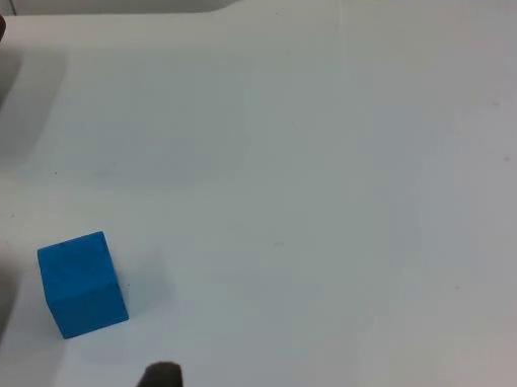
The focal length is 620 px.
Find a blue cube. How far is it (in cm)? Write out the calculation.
Position in the image: (85, 304)
Opposite edges: (67, 241), (93, 330)
Size in the image = √((93 − 67)² + (330 − 241)²) = 93 px
Physical size ≈ 6.6 cm
Distance = focal length × physical size / size in the image = 620 × 6.6 / 93 = 44.0 cm
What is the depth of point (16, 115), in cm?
61.6
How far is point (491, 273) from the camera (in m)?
0.458
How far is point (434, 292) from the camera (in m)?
0.450
